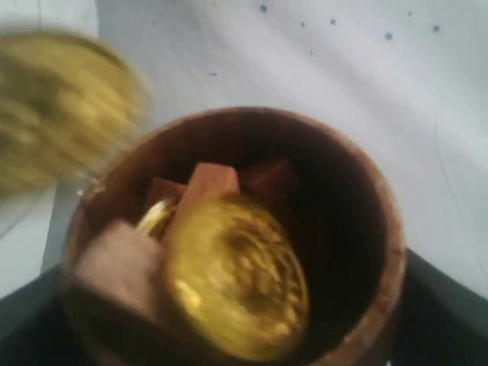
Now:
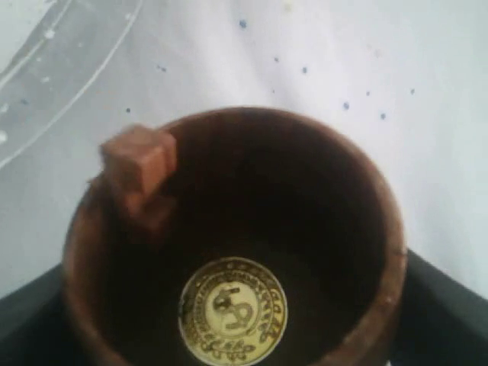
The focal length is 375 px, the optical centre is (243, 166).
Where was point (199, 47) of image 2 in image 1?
[226, 29]
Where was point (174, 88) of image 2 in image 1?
[217, 78]
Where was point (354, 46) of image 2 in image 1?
out of view
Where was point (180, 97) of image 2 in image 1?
[226, 85]
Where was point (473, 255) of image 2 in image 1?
out of view
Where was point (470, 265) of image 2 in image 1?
out of view
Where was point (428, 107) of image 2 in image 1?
out of view
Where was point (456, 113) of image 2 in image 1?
out of view
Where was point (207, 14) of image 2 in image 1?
out of view
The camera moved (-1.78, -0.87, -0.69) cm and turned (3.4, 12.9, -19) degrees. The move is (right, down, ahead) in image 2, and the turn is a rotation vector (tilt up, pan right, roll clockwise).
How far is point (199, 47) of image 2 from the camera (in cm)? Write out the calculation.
Match in image 1: (226, 29)
Lens distortion: small
Without the rotation = (226, 29) rotated by (-3.4, -12.9, 19) degrees = (185, 39)
Disparity in x = 185 - 199 = -14 px
Pixels from centre = 185 - 243 = -58 px
Depth = (focal length · move right - pixels from centre · move ahead) / disparity = (375 · (-1.78) - (-58) · (-0.69)) / (-14) = (-667.5 - 40.02) / (-14) = -707.52 / (-14) = 50.5 cm
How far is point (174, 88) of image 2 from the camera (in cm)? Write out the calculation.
Match in image 1: (217, 78)
Lens distortion: small
Without the rotation = (217, 78) rotated by (-3.4, -12.9, 19) degrees = (160, 81)
Disparity in x = 160 - 174 = -14 px
Pixels from centre = 160 - 243 = -83 px
Depth = (focal length · move right - pixels from centre · move ahead) / disparity = (375 · (-1.78) - (-83) · (-0.69)) / (-14) = (-667.5 - 57.27) / (-14) = -724.77 / (-14) = 51.8 cm
